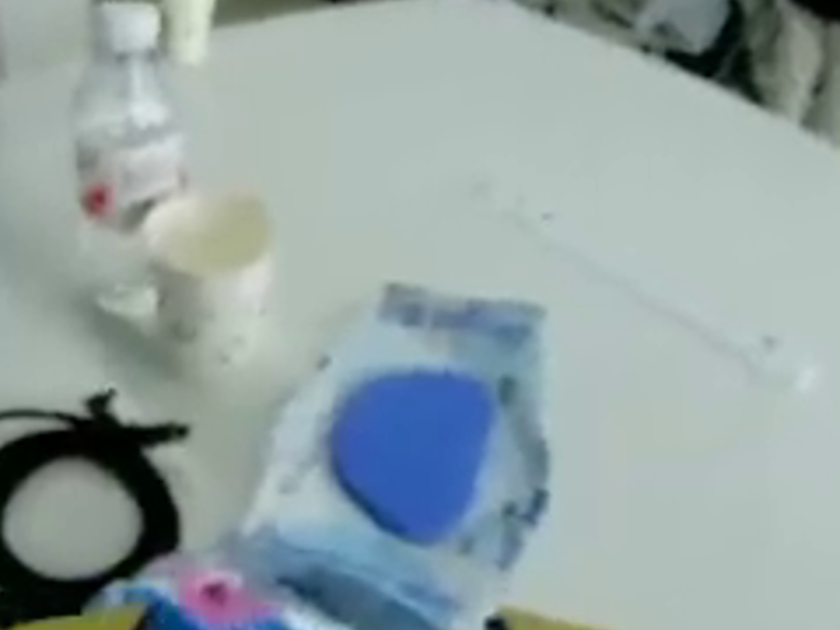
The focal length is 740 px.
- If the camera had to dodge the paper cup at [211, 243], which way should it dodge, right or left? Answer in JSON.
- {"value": "right"}
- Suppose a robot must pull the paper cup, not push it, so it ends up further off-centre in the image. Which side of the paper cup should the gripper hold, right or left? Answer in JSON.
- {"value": "left"}
